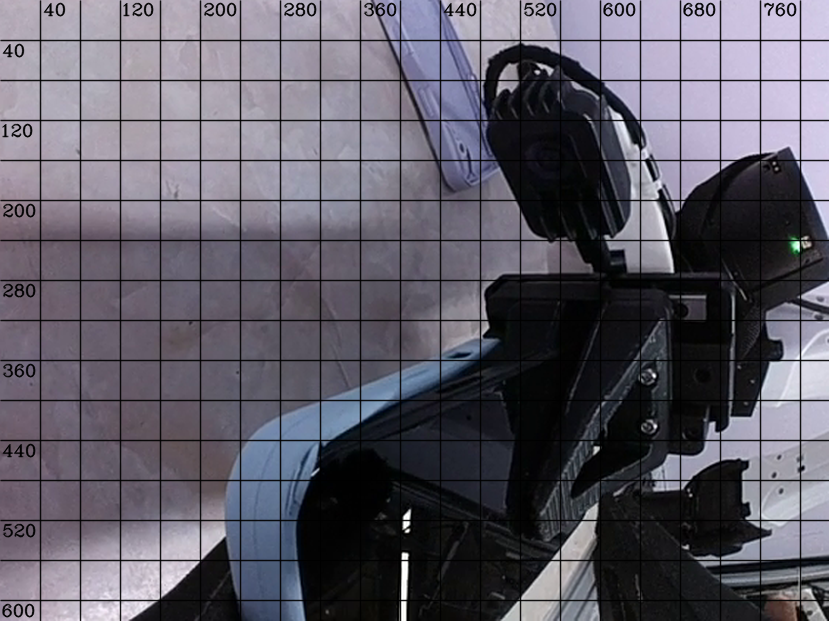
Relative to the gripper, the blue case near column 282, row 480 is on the left.
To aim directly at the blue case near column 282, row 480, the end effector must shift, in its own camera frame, up.
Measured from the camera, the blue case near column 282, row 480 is 2.7 in away.
